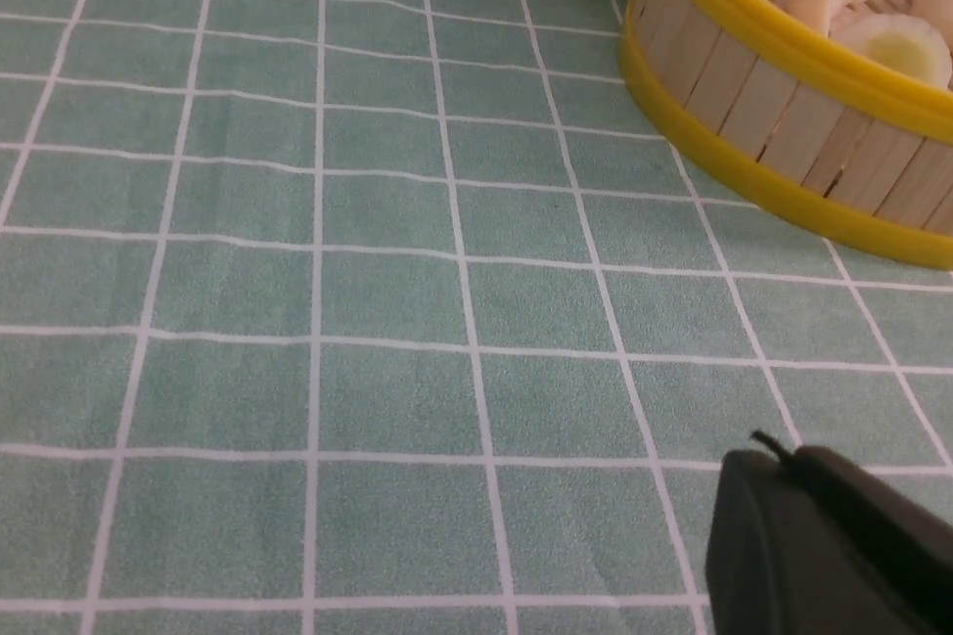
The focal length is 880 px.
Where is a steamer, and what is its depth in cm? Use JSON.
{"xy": [782, 108], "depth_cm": 31.8}
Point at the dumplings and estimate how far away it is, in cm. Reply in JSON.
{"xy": [899, 42], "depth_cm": 34.6}
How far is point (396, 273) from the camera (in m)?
0.284
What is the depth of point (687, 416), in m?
0.266
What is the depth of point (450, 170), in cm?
32.6
